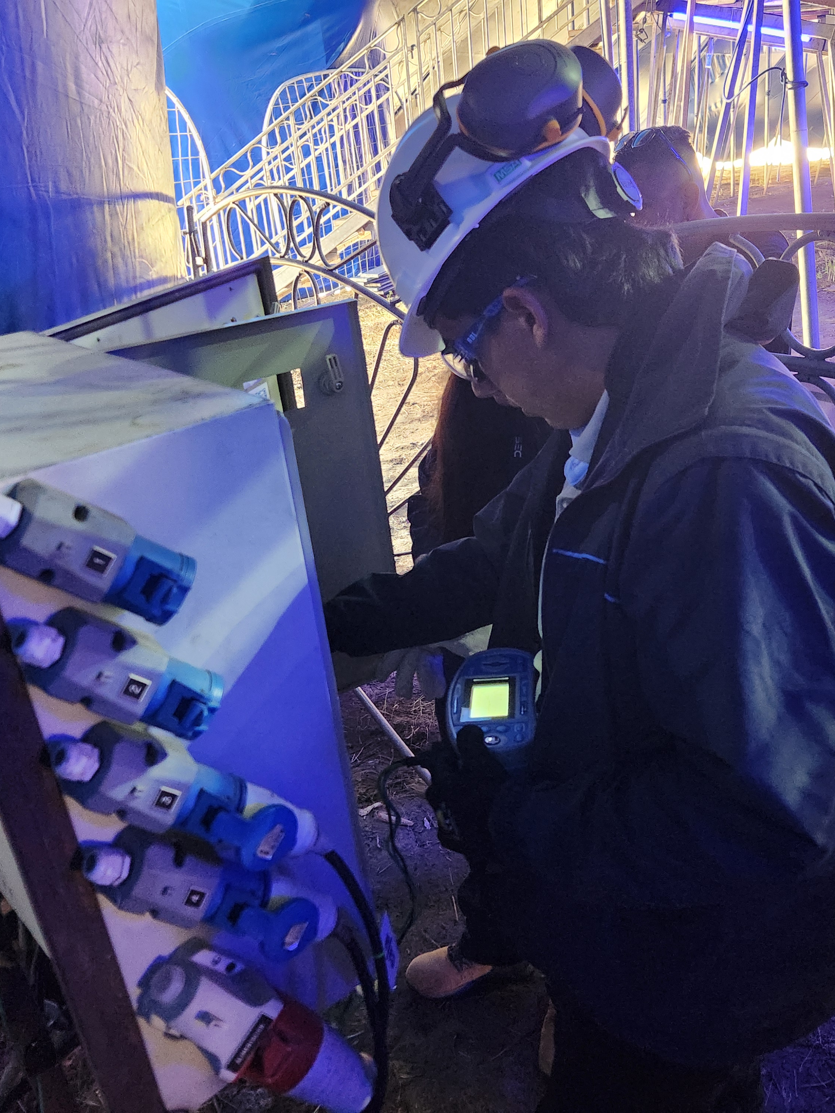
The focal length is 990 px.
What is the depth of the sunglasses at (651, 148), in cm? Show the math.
Opposite edges: (615, 150), (695, 149)
True size ≈ 13.9 cm
Size in the image = √((695 − 615)² + (150 − 149)²) = 80 px
Distance from the camera = focal length × true size ÷ size in the image = 990 × 13.9 ÷ 80 = 172.0 cm
